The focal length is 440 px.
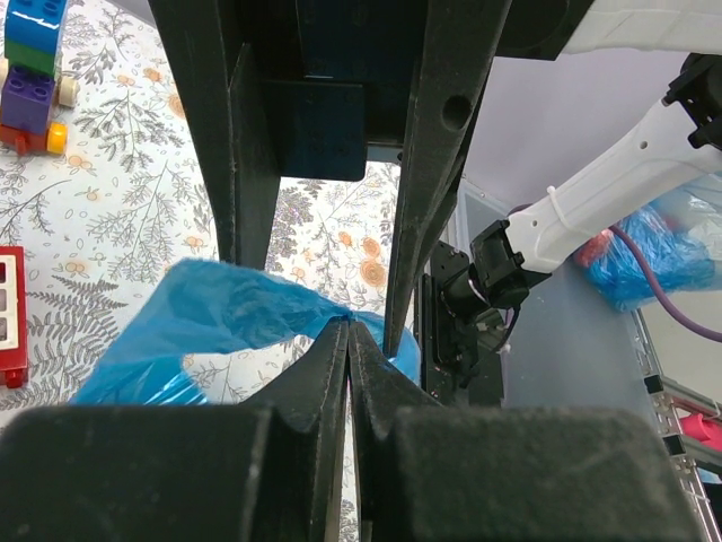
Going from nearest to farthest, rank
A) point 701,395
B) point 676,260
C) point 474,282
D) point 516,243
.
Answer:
point 516,243, point 474,282, point 676,260, point 701,395

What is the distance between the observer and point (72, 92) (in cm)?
43.1

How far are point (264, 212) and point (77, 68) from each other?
1.480 ft

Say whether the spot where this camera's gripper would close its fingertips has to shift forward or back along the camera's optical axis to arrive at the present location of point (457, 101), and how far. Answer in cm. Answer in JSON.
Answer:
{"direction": "back", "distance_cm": 2.5}

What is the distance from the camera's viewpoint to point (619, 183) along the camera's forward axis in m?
0.39

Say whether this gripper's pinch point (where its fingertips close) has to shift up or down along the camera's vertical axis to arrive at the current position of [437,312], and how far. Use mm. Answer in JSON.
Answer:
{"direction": "down", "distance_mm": 30}

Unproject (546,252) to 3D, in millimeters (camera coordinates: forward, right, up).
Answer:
(463, 204, 24)

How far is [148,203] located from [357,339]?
0.39 m

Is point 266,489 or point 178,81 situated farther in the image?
point 178,81

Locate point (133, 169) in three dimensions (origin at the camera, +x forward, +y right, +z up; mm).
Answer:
(450, -224, 108)

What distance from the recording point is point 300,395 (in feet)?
0.27

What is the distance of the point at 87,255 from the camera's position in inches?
15.11

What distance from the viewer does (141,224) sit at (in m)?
0.43

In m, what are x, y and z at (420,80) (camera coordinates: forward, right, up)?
(0.119, 0.018, 0.053)

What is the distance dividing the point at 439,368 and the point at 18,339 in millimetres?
422

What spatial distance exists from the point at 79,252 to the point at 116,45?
29.1 cm

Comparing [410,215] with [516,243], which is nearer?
[410,215]

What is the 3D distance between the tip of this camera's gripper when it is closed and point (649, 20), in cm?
23.8

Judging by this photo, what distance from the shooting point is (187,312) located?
13.4cm

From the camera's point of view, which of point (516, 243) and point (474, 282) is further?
point (474, 282)

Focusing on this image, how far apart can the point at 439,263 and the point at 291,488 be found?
0.60m

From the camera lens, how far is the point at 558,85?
2.161 feet

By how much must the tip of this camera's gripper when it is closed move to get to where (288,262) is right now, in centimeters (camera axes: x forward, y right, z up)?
(34.8, -7.0, 3.2)

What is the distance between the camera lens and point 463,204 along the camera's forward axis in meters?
0.76

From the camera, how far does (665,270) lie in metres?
0.76

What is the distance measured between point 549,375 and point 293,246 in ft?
1.41

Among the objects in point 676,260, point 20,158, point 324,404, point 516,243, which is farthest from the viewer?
point 676,260
